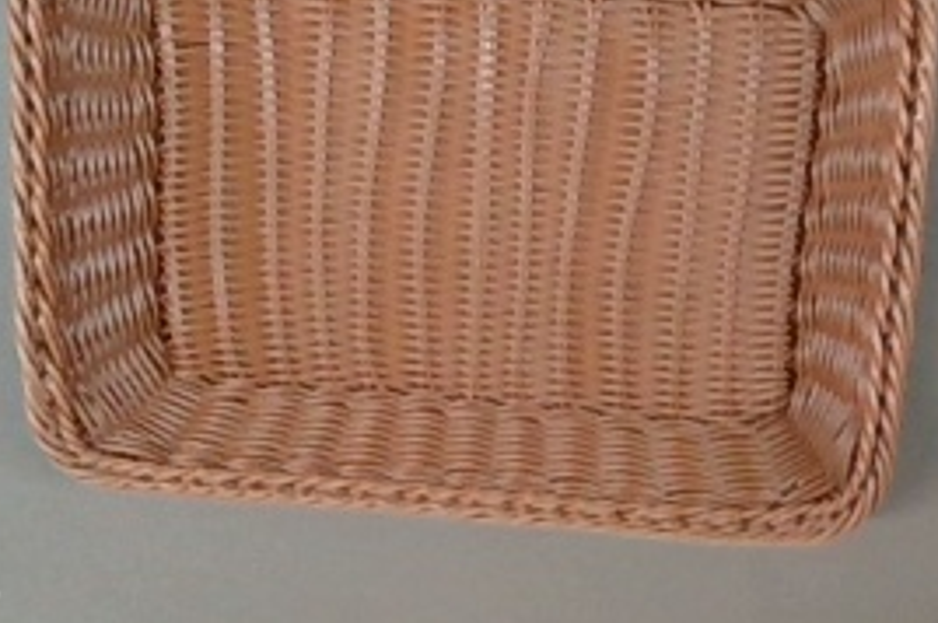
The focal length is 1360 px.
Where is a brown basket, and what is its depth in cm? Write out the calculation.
Pixel: (456, 187)
Opposite edges: (15, 156), (919, 227)
Span in pixels = sqrt((919 - 15)^2 + (227 - 156)^2) = 907 px
Physical span ≈ 34.2 cm
Distance from the camera = focal length * physical span / span in pixels = 1360 * 34.2 / 907 = 51.3 cm
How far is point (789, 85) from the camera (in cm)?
55.2
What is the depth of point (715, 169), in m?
0.560
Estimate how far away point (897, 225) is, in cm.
51.1
